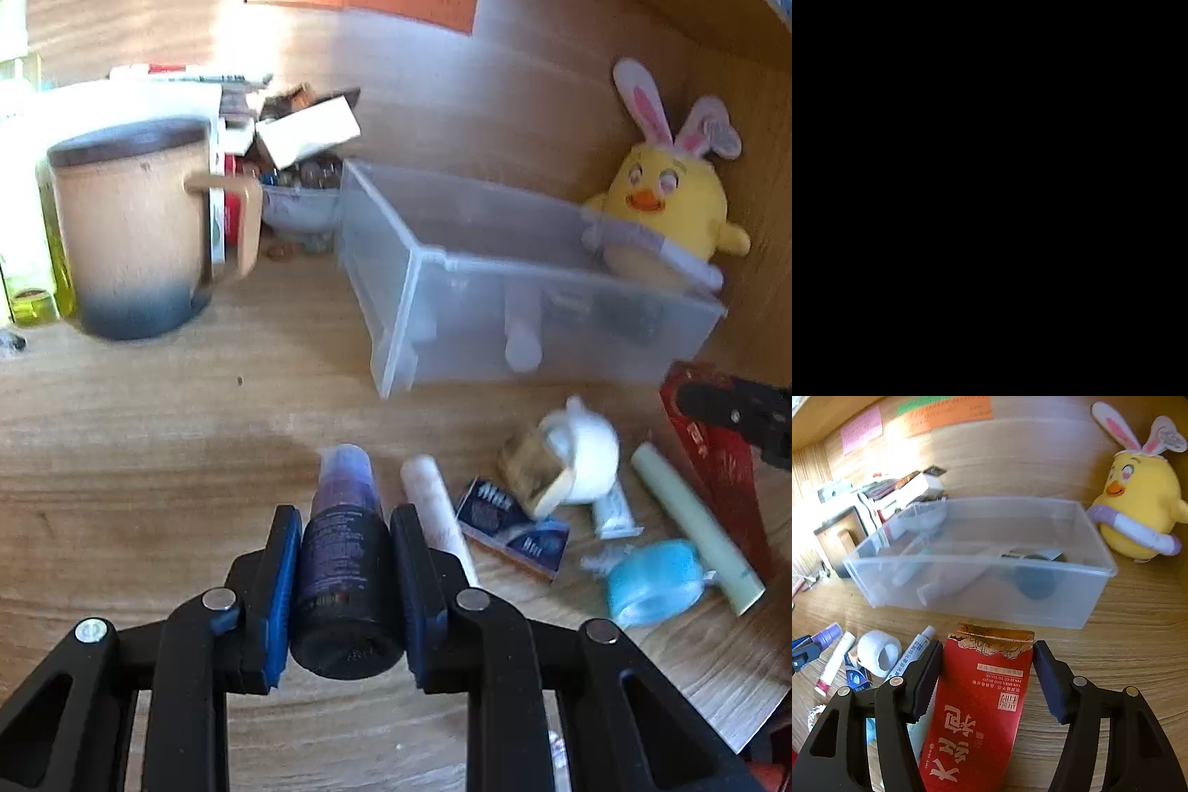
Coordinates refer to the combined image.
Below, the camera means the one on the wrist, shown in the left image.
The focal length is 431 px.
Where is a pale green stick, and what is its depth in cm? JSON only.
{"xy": [698, 525], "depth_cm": 14.6}
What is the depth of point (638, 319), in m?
0.206
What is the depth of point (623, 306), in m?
0.196
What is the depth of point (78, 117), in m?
0.169
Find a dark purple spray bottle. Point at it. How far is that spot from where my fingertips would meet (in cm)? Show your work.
Where the fingertips would meet: pixel (347, 522), depth: about 13.1 cm
Dark purple spray bottle: pixel (339, 572), depth: about 8.6 cm
Forward = object depth - fingertip depth = 8.6 - 13.1 = -4.5 cm
Right of the fingertips: about -0.1 cm
Down from the fingertips: about -0.1 cm
Total distance = sqrt(forward^2 + right^2 + down^2) = sqrt((-4.5)^2 + (-0.1)^2 + (-0.1)^2) = 4.5 cm
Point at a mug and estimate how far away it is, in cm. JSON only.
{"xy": [130, 230], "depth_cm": 17.0}
